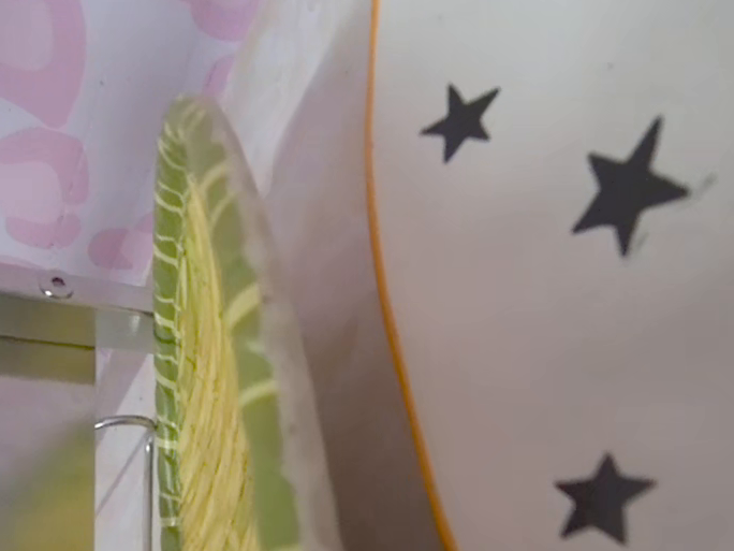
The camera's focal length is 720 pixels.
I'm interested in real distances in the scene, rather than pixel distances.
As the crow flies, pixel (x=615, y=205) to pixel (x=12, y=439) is 16.8 cm.
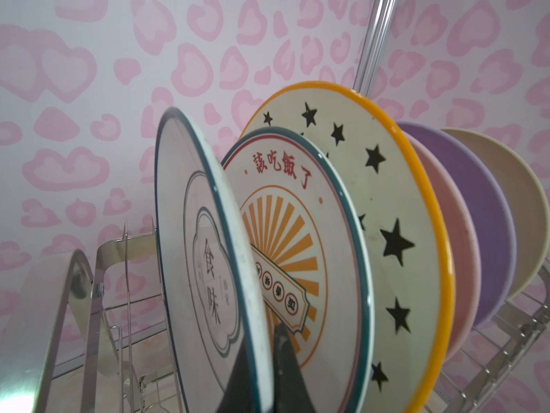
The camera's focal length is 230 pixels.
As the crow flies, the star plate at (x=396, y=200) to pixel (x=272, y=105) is 11.6 cm.
